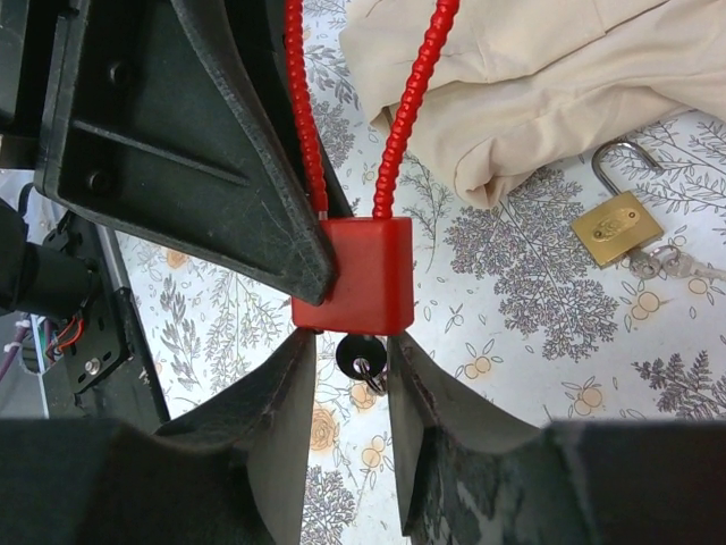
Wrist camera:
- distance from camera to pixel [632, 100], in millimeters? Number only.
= 267
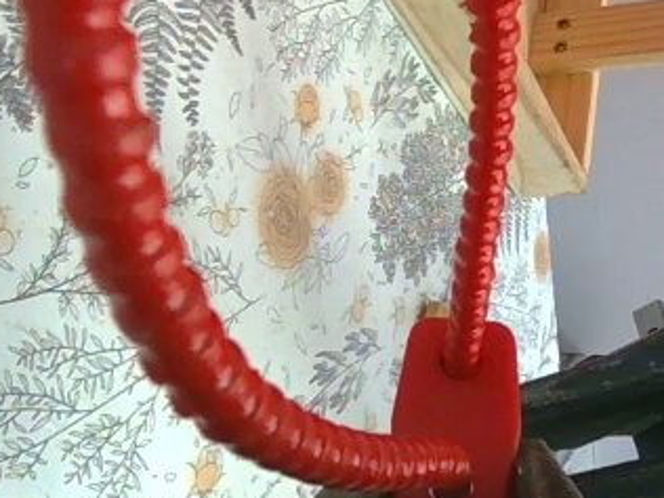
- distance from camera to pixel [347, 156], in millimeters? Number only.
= 464
